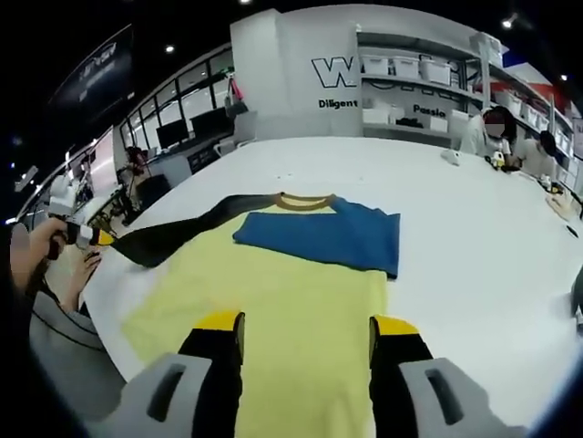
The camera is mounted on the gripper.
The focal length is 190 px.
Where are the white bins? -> The white bins are on the shelves at the back of the room.
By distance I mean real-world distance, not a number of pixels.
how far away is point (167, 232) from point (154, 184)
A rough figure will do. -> Roughly 2381mm
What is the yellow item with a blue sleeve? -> It is a long-sleeved shirt.
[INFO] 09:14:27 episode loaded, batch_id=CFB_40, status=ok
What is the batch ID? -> CFB_40
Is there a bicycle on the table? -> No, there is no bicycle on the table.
